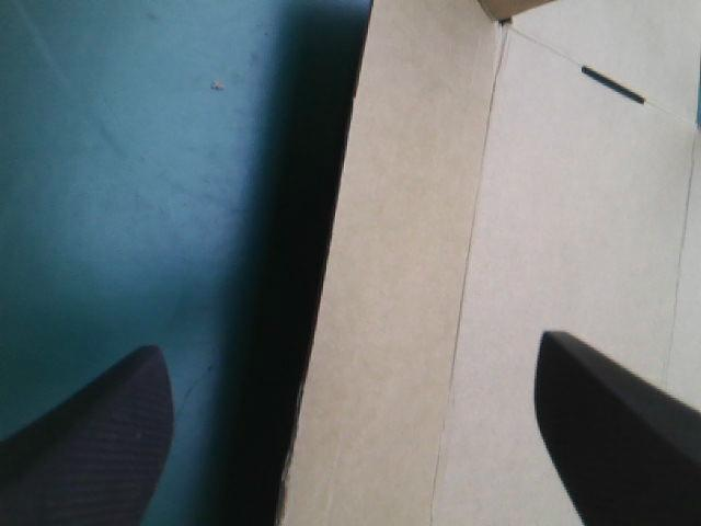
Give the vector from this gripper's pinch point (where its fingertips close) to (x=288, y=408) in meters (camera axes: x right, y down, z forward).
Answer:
(-0.023, 0.034, 0.086)

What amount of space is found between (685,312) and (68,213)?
0.36m

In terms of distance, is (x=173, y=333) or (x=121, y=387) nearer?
(x=121, y=387)

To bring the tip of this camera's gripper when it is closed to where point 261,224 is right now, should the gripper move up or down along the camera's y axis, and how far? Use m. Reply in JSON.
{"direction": "up", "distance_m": 0.036}

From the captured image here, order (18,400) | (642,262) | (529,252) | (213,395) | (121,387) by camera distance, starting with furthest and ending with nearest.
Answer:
(642,262), (529,252), (213,395), (18,400), (121,387)

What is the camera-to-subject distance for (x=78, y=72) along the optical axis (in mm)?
166

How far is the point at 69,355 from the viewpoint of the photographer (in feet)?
0.55

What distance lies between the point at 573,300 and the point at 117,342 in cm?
22.5

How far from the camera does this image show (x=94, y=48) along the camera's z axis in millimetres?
169

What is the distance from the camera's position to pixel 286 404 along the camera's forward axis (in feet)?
0.67

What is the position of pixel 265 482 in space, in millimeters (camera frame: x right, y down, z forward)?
(-30, 91, 201)

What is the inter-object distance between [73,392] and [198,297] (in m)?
0.05

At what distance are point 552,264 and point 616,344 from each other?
7.3cm

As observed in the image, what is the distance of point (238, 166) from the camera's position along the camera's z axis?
0.19 m

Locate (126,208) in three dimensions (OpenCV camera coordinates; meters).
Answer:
(-0.070, -0.009, 0.174)

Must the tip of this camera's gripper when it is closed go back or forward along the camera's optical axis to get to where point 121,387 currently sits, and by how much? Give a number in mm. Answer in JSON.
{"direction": "back", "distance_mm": 23}

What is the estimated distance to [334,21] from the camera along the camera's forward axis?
0.699ft

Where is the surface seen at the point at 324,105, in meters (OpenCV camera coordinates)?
(-0.008, -0.051, 0.211)

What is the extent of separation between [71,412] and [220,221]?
4.22 inches

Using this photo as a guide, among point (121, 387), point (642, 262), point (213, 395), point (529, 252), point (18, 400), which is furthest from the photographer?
point (642, 262)

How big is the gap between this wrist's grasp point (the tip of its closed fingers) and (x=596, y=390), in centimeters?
4.9

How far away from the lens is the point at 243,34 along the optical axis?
7.62 inches

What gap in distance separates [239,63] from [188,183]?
0.05 meters

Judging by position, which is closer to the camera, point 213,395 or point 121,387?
point 121,387

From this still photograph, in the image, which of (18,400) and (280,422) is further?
(280,422)

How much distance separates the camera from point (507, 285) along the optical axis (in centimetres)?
26.0

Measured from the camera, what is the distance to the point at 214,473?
7.51 inches
